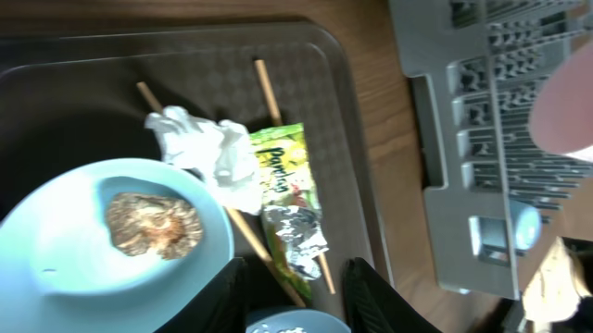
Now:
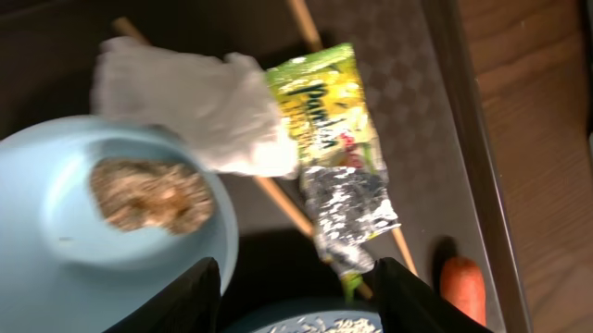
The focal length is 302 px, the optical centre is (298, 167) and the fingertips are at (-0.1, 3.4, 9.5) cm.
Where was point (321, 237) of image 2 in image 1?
[286, 255]
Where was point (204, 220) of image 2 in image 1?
[193, 247]
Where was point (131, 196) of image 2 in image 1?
[142, 225]
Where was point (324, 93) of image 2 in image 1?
[282, 154]
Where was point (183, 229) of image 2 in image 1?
[176, 255]
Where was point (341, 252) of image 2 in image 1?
[300, 264]
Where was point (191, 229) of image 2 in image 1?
[182, 255]
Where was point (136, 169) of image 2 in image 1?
[149, 203]
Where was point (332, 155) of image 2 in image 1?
[284, 198]
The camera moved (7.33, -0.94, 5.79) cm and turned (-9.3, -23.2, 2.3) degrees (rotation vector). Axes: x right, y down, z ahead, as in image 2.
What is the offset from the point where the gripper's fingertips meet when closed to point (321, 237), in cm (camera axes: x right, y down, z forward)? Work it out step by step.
Match in image 1: (286, 255)
Lens distortion: small
Without the rotation = (286, 255) rotated by (9.3, 23.2, -2.3) degrees = (415, 205)
Disparity in x = 415 - 321 = 94 px
Pixels from centre = 415 - 298 = 117 px
Depth = (focal length * move right - pixels from centre * move ahead) / disparity = (302 * 7.33 - 117 * 5.79) / 94 = (2213.66 - 677.43) / 94 = 1536.23 / 94 = 16.3 cm
Right of the camera = (x - centre x) * depth / focal length = (321 - 298) * 16.3 / 302 = 1.2 cm
Down from the camera = (y - centre y) * depth / focal length = (237 - 167) * 16.3 / 302 = 3.8 cm
Offset = (right, down, depth) - fingertips = (1.2, 3.8, 16.3) - (-0.1, 3.4, 9.5) = (1.3, 0.4, 6.8) cm
Would closing now pinch that exact spot? no
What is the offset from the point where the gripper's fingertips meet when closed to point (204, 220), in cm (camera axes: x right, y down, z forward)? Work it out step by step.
Match in image 1: (193, 247)
Lens distortion: small
Without the rotation = (193, 247) rotated by (9.3, 23.2, -2.3) degrees = (323, 194)
Disparity in x = 323 - 204 = 119 px
Pixels from centre = 323 - 298 = 25 px
Depth = (focal length * move right - pixels from centre * move ahead) / disparity = (302 * 7.33 - 25 * 5.79) / 119 = (2213.66 - 144.75) / 119 = 2068.91 / 119 = 17.4 cm
Right of the camera = (x - centre x) * depth / focal length = (204 - 298) * 17.4 / 302 = -5.4 cm
Down from the camera = (y - centre y) * depth / focal length = (220 - 167) * 17.4 / 302 = 3.1 cm
Offset = (right, down, depth) - fingertips = (-5.4, 3.1, 17.4) - (-0.1, 3.4, 9.5) = (-5.3, -0.3, 7.9) cm
Would closing now pinch that exact spot? no
